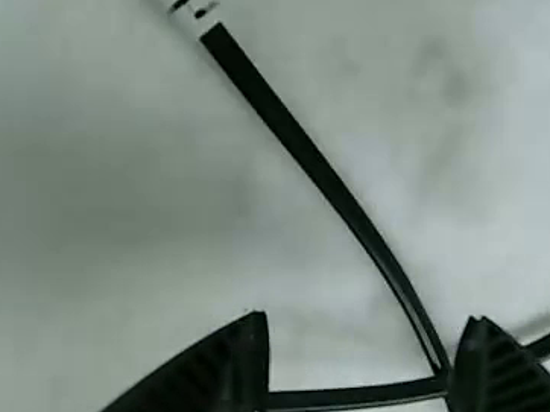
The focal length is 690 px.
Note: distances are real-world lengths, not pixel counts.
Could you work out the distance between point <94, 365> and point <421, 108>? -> 9 centimeters
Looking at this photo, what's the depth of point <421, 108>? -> 15 centimeters
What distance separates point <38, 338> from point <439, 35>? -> 11 centimeters
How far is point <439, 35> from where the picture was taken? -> 15 centimeters
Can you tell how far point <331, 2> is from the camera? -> 14 centimeters
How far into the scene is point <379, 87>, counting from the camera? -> 15 centimeters
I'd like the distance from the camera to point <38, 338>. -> 15 centimeters
